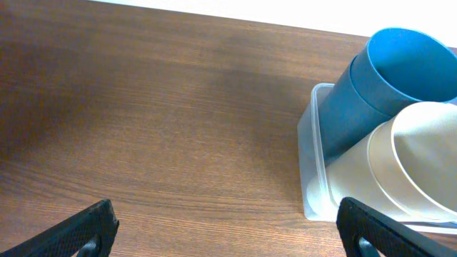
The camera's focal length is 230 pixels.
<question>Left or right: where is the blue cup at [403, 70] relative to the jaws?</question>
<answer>right</answer>
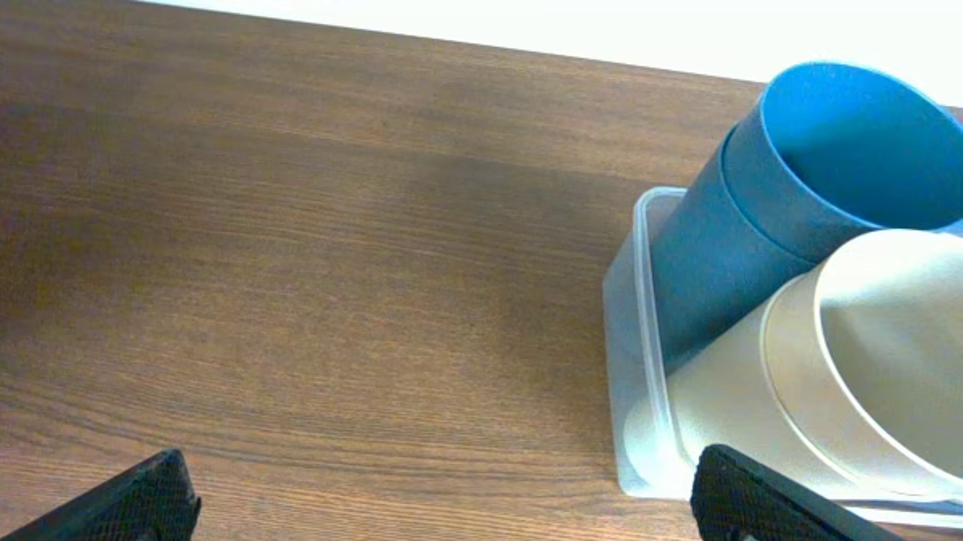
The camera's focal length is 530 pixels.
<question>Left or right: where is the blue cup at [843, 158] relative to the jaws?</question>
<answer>right</answer>
